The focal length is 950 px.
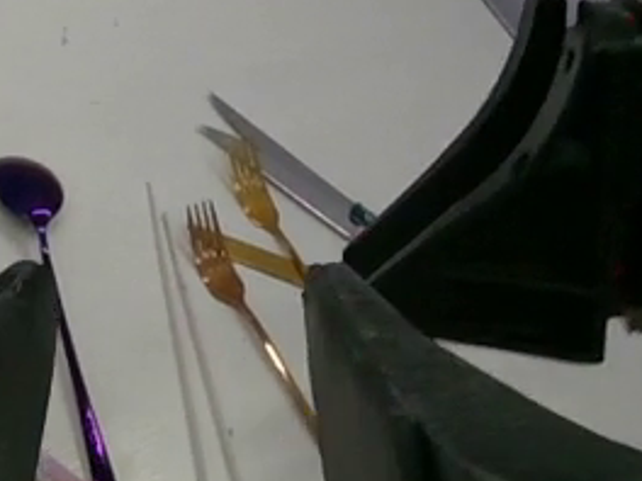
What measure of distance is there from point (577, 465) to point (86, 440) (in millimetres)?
402

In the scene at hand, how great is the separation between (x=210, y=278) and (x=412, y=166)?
0.716 feet

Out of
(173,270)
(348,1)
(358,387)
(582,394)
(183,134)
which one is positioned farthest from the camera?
(348,1)

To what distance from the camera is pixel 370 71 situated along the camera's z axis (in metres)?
0.739

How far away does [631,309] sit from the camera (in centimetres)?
30.5

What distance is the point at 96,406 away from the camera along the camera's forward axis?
46.0 centimetres

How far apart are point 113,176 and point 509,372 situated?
0.928 ft

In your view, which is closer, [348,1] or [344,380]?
[344,380]

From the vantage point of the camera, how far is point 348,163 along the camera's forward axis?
662mm

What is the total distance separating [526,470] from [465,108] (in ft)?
2.387

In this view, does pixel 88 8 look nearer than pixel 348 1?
Yes

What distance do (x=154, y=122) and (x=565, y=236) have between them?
0.346 metres

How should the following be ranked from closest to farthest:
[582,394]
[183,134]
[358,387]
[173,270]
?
[358,387], [173,270], [183,134], [582,394]

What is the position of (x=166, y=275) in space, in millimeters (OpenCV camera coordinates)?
(-86, 19, 526)

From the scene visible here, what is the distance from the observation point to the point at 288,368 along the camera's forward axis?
0.538 metres

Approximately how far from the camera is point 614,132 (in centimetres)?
28.0

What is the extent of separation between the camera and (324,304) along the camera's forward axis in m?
0.129

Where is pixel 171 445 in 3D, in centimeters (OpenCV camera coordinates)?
(-7.5, 10.1, 47.2)

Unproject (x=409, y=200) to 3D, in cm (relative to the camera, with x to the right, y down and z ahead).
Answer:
(3.0, -1.4, 33.8)

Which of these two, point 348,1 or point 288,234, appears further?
point 348,1

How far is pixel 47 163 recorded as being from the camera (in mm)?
522

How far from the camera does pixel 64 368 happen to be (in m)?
0.461

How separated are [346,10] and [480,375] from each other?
2.286 feet
